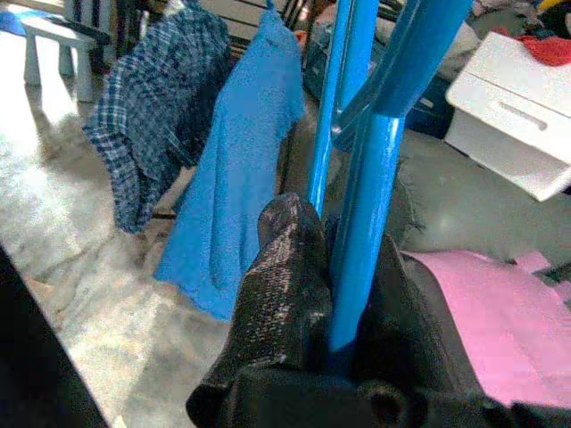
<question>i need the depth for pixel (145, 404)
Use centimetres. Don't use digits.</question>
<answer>seventy-four centimetres</answer>
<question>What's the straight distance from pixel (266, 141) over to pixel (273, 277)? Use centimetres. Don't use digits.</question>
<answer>sixty-two centimetres</answer>
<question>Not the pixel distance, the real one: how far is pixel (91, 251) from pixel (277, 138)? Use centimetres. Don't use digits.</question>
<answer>sixty-four centimetres</answer>
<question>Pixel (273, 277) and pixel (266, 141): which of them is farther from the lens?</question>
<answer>pixel (266, 141)</answer>
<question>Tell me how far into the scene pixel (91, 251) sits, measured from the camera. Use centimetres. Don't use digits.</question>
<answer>ninety-nine centimetres</answer>
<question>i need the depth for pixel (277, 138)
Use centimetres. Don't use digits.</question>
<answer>seventy-four centimetres</answer>
